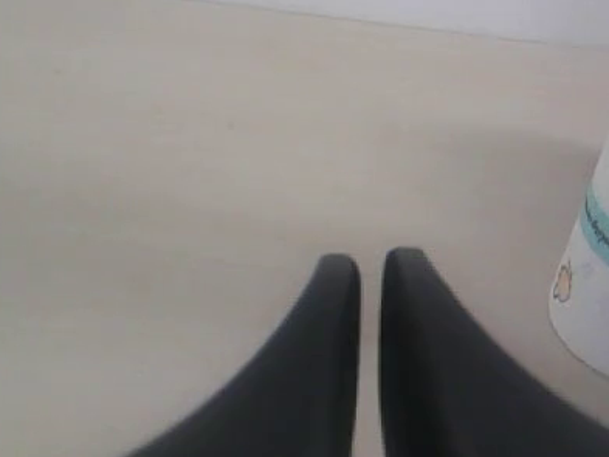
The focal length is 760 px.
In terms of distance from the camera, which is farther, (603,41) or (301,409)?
(603,41)

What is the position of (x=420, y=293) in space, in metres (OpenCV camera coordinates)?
(0.016, 0.009, 0.106)

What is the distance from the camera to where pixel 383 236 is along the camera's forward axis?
0.43 meters

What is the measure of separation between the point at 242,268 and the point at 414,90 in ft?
0.79

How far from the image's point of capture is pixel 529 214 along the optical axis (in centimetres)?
45.5

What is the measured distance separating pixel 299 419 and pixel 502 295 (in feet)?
1.11

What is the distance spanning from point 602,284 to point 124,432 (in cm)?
21.1

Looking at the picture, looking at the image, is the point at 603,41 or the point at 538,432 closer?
the point at 538,432

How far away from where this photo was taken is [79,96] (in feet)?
1.71

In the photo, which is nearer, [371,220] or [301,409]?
[301,409]

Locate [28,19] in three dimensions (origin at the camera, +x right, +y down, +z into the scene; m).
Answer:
(-0.215, -0.165, 0.607)

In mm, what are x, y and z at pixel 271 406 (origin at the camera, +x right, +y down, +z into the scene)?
(-3, 18, 80)

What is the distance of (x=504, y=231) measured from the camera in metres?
0.44

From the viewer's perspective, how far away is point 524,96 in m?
0.58

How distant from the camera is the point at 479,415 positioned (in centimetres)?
7.5

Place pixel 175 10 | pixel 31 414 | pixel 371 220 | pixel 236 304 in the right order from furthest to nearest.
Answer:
pixel 175 10, pixel 371 220, pixel 236 304, pixel 31 414

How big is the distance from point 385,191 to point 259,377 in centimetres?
38.1

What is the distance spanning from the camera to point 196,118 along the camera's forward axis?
0.51m

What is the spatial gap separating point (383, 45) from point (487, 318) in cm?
31.8

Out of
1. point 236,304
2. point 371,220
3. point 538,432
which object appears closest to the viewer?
point 538,432

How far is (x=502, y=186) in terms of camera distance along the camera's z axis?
1.560ft

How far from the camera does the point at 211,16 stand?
25.33 inches

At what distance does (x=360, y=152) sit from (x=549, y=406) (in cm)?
42.3
